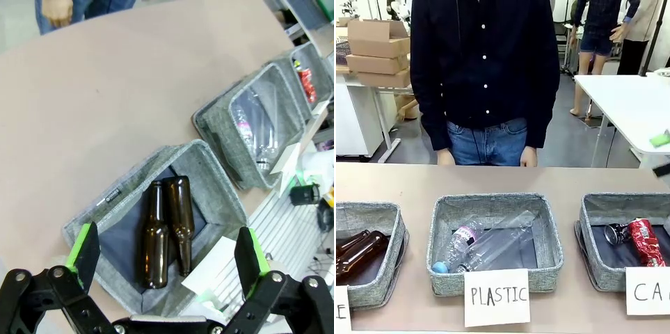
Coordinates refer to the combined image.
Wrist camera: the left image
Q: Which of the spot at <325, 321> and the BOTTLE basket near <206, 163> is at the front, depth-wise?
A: spot at <325, 321>
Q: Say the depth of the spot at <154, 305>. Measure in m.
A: 0.441
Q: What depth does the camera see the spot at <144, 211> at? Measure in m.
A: 0.478
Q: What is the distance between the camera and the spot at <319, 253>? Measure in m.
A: 1.061
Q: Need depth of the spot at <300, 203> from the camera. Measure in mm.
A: 913
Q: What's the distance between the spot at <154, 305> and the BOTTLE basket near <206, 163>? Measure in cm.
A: 29.4
